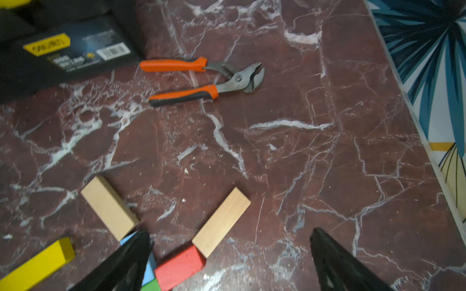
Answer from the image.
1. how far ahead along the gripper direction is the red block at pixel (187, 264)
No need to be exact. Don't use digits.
Sixty-four millimetres
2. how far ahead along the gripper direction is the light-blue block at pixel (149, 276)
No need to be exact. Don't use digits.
Fifty-five millimetres
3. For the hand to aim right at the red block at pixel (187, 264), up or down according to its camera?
Down
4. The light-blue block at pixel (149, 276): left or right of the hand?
Left
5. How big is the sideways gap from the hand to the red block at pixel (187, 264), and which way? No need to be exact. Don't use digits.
Fifty-seven millimetres to the left
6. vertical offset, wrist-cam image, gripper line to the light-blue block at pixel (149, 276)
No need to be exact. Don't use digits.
One hundred fifty-four millimetres down
